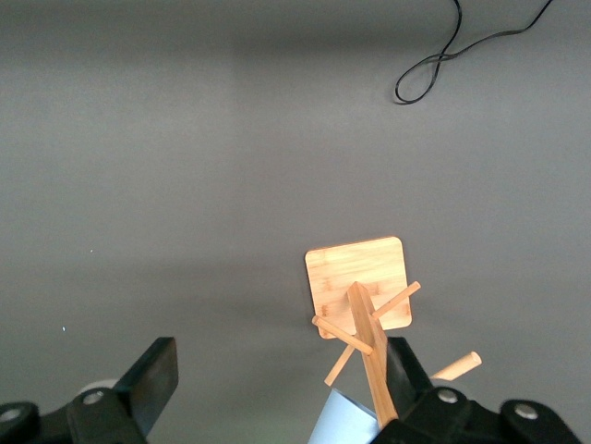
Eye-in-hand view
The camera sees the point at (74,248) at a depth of 62 centimetres.
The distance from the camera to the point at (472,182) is 58 centimetres.
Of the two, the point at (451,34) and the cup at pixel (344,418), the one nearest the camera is the cup at pixel (344,418).
